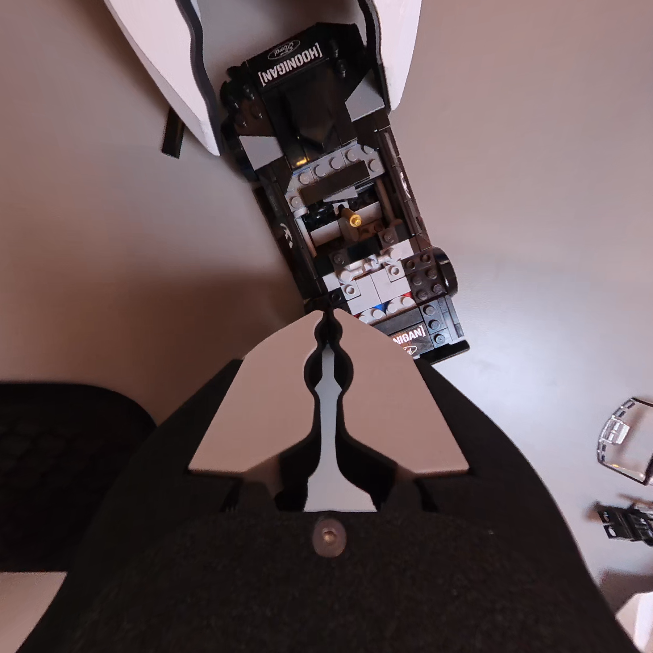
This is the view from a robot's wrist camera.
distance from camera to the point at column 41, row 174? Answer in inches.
It's roughly 6.4 inches from the lens.
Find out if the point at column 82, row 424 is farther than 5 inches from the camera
Yes
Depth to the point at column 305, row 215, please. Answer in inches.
Somewhere near 5.7 inches.
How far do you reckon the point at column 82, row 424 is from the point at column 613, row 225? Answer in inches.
About 12.8 inches, straight-line.
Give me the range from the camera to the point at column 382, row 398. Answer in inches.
The depth is 3.2 inches.
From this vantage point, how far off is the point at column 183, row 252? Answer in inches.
6.7 inches, roughly.
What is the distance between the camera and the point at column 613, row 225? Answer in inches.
Roughly 6.4 inches.
